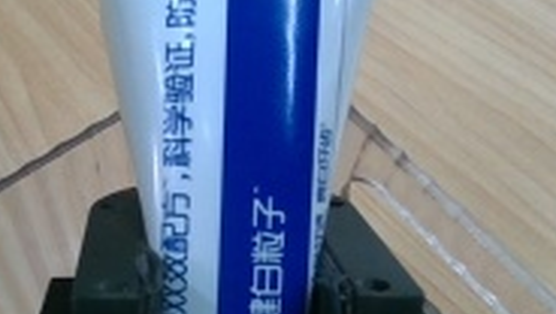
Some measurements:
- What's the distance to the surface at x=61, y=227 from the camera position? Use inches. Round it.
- 9 inches.
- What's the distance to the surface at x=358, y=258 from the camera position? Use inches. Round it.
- 3 inches.
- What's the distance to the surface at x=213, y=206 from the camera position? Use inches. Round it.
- 3 inches.
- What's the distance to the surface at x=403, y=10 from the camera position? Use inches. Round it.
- 12 inches.
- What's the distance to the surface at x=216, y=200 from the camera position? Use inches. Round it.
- 3 inches.
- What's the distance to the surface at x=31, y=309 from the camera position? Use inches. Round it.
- 8 inches.
